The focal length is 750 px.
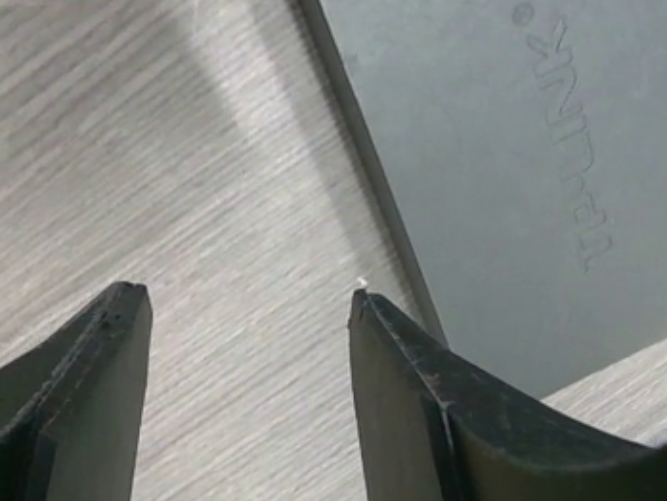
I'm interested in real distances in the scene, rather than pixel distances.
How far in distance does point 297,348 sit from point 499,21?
0.12 meters

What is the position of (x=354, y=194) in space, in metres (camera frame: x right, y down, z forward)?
(0.006, -0.016, 0.219)

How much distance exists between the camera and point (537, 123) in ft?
0.65

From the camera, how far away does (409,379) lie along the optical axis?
0.320ft

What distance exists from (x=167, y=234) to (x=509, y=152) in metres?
0.09

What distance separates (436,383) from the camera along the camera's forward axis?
0.317ft

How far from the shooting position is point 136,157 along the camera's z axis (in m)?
0.19

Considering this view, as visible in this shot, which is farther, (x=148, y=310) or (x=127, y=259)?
(x=127, y=259)

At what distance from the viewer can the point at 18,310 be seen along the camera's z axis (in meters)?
0.20

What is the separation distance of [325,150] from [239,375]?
0.252 feet

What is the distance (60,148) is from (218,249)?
5.3cm

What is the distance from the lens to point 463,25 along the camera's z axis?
177mm

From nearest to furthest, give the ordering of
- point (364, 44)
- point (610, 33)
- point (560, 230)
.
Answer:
point (364, 44) < point (610, 33) < point (560, 230)

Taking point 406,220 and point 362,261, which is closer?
point 406,220

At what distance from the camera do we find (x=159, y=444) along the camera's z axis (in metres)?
0.24

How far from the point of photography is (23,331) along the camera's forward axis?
0.664ft

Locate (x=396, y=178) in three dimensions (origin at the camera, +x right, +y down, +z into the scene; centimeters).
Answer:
(1.5, -1.8, 18.9)

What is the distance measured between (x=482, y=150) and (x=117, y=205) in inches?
3.78

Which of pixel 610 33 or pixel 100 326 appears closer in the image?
pixel 100 326

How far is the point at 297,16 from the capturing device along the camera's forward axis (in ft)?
0.62

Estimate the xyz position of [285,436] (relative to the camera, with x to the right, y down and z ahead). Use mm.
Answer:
(-16, 62, 254)

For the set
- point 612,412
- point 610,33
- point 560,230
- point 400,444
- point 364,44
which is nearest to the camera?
point 400,444

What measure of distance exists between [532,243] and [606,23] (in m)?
0.06
